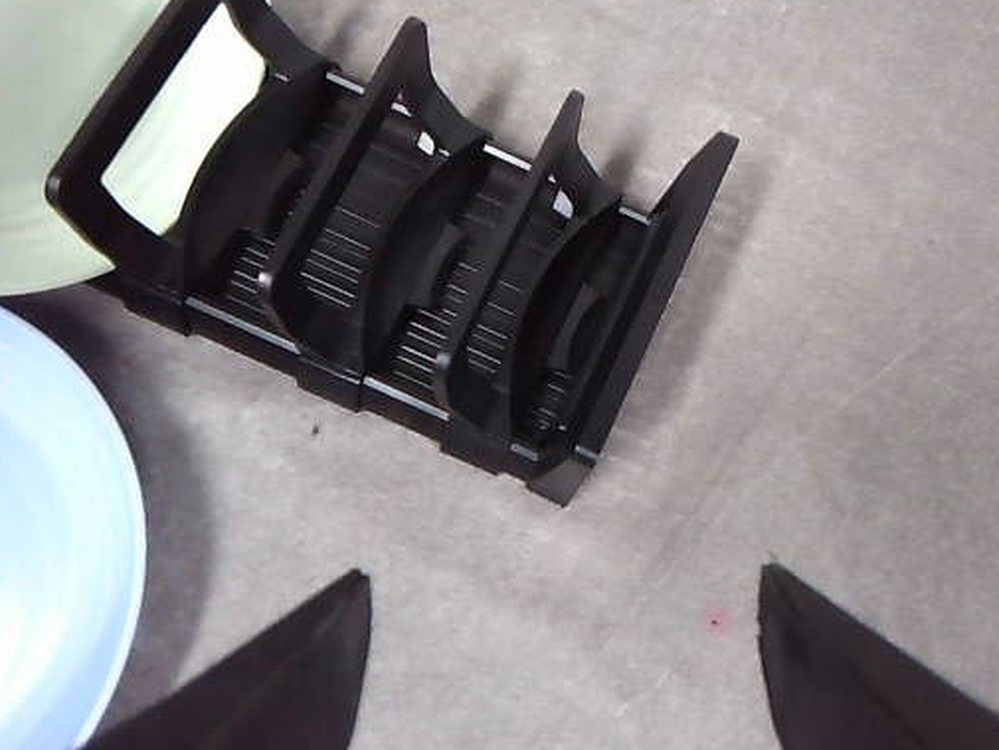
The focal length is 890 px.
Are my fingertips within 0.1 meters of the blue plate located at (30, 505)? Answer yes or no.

No.

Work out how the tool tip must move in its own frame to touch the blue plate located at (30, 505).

Left: 0.180 meters; down: 0.076 meters; forward: 0.163 meters.

